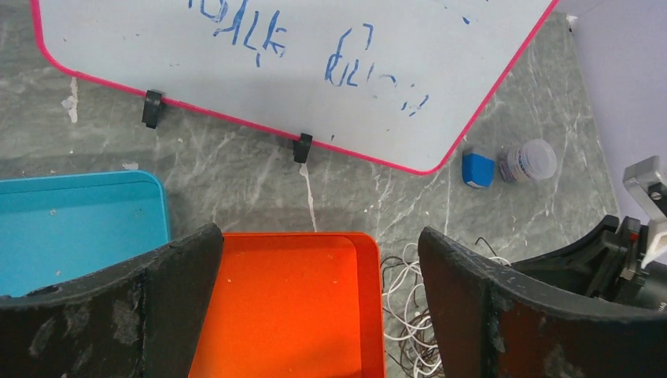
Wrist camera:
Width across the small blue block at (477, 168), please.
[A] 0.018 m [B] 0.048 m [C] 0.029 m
[B] 0.048 m
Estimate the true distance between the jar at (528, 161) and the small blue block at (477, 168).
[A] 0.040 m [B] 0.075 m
[B] 0.075 m
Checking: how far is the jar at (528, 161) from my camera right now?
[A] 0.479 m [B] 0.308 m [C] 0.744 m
[A] 0.479 m
